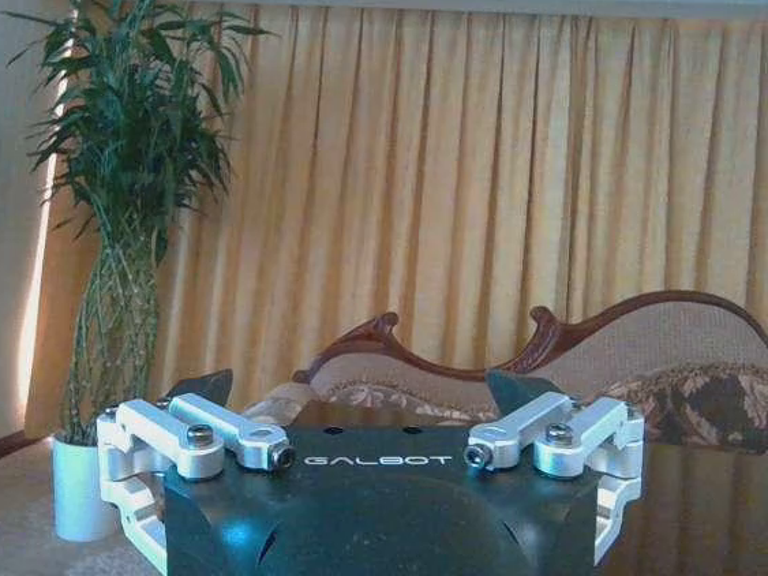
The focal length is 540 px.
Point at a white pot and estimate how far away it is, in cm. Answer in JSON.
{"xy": [83, 517], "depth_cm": 188.0}
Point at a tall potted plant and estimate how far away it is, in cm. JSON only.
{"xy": [150, 71], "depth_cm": 193.1}
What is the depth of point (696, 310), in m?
1.88
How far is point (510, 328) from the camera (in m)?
2.46
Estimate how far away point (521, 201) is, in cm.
247.9
